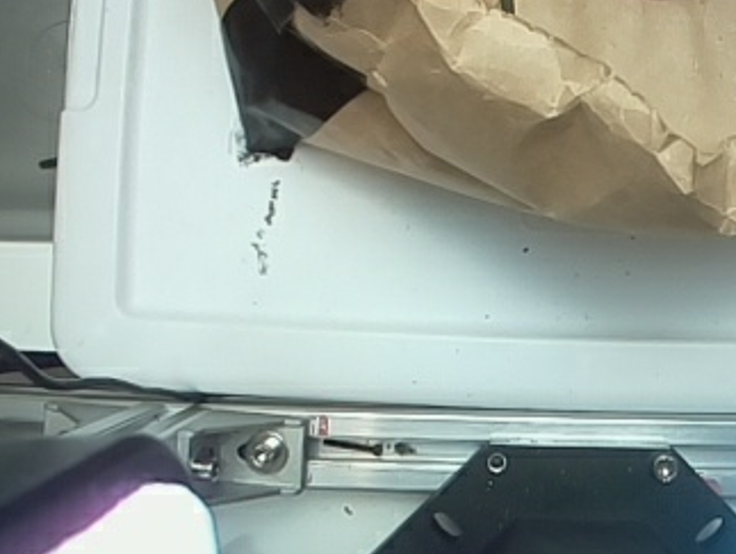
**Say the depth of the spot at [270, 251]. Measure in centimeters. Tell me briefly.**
Along the camera's viewing axis, the spot at [270, 251] is 30.9cm out.

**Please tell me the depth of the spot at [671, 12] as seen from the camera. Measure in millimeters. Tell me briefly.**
In this image, the depth of the spot at [671, 12] is roughly 280mm.

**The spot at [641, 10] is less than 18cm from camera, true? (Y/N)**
N

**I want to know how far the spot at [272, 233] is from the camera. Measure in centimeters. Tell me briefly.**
The spot at [272, 233] is at a depth of 30.9cm.

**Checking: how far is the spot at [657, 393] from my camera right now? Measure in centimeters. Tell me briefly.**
The spot at [657, 393] lies at roughly 28.6cm from the camera.

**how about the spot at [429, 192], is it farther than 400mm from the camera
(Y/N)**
N

